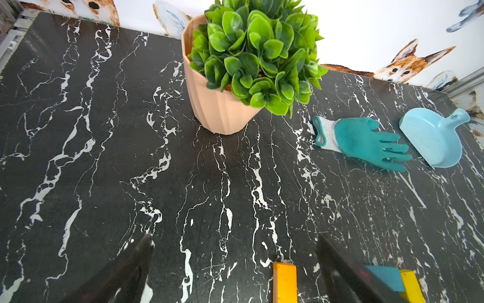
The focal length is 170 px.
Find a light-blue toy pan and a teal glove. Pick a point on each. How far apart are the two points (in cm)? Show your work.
Light-blue toy pan: at (429, 130), depth ≈ 43.8 cm
Teal glove: at (346, 136), depth ≈ 34.2 cm
Gap in the image plane ≈ 27.7 cm
Depth gap = 43.8 - 34.2 = 9.6 cm
Distance = sqrt(gap in the image plane^2 + depth gap^2) = sqrt(27.7^2 + 9.6^2) = 29.3 cm
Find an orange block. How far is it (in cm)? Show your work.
Position in the image: (284, 280)
Opposite edges: (273, 282), (296, 282)
Size in pixels = 296 - 273 = 23 px
Physical size ≈ 3.2 cm
Depth = focal length * physical size / size in pixels = 170 * 3.2 / 23 = 23.7 cm
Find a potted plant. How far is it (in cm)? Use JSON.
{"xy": [249, 47], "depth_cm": 15.5}
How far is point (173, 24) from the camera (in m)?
0.364
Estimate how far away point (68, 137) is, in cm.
23.8
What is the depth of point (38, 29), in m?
0.292
